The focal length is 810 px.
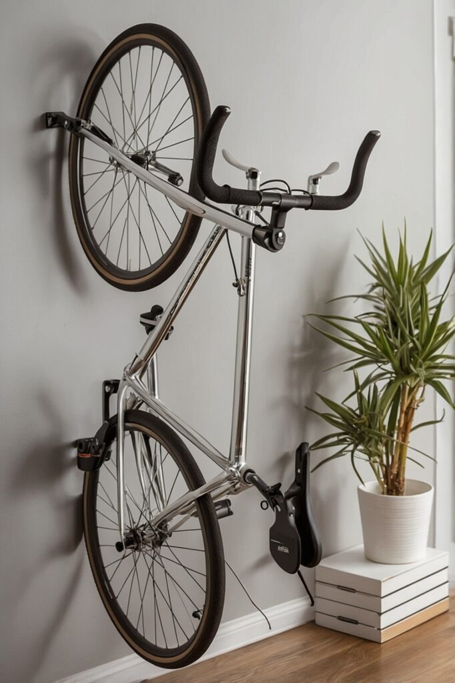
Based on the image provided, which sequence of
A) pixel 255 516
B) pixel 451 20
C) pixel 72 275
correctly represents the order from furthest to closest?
pixel 451 20 → pixel 255 516 → pixel 72 275

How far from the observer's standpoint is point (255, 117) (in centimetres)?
251

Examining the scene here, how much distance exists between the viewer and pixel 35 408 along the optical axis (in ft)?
6.68

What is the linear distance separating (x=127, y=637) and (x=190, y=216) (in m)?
1.10

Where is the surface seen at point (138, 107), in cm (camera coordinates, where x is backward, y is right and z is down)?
(-218, -24, -63)

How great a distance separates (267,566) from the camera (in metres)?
2.63

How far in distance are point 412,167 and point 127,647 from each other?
79.2 inches

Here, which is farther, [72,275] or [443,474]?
[443,474]

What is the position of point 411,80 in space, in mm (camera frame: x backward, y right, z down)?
(-3078, 704, -997)

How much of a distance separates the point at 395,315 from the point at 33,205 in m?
1.30

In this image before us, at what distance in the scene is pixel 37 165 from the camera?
6.61 ft

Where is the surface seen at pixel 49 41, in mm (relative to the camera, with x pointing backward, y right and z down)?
(-2010, -445, -747)

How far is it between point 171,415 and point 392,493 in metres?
1.15

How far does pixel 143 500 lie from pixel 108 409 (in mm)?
307

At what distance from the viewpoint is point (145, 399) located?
1960mm

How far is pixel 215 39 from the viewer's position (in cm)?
239

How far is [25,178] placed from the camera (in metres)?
1.99

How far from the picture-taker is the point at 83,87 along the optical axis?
2074 mm

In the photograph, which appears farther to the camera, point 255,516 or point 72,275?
point 255,516

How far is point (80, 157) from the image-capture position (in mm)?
2018

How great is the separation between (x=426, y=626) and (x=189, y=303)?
1.36 m

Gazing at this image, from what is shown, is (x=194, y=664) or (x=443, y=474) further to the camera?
(x=443, y=474)

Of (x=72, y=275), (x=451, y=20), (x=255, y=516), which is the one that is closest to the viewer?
(x=72, y=275)
